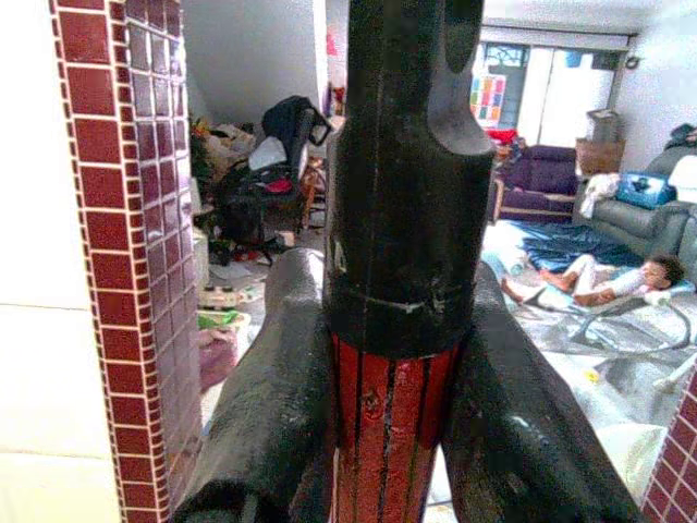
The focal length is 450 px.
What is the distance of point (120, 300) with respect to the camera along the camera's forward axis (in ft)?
1.728

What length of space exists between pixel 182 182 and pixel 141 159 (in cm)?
12.4

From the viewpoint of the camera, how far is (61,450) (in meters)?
0.648

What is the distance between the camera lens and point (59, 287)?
1.791 feet

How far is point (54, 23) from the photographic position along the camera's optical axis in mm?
416

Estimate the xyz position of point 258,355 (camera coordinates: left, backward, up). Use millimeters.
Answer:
(14, -65, -14)

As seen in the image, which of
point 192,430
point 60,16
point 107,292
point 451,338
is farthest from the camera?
point 192,430

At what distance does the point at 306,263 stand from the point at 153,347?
0.533 meters

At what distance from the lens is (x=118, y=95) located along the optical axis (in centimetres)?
43.6

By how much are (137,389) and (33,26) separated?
1.384 feet

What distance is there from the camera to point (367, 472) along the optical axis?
77mm

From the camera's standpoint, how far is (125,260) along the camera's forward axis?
50.6 centimetres

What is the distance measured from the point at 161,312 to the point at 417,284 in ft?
1.856

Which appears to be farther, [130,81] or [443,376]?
[130,81]

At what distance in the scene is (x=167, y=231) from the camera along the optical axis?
553 millimetres

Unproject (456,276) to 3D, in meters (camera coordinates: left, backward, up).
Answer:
(-0.014, -0.061, -0.002)

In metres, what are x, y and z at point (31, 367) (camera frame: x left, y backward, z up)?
(0.433, -0.597, -0.143)

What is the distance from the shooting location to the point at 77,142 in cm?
45.6

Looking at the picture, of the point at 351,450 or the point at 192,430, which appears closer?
the point at 351,450

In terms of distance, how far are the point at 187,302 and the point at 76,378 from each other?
0.173 meters

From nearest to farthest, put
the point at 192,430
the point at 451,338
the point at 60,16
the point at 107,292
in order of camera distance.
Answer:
the point at 451,338 < the point at 60,16 < the point at 107,292 < the point at 192,430

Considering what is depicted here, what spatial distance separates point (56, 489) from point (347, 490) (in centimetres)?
80.9
